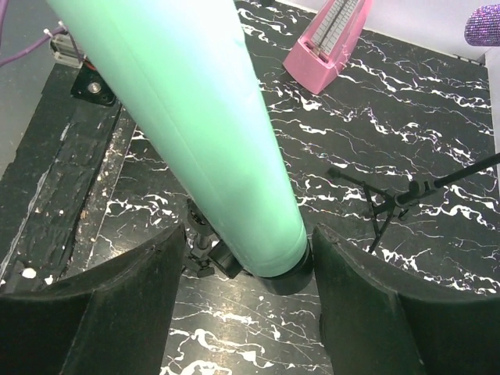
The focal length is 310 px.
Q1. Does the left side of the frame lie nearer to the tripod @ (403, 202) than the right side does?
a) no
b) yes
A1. a

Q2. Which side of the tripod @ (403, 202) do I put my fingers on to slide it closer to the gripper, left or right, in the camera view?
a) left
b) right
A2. b

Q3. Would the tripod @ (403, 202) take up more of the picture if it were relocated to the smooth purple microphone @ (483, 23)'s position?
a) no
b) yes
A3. b

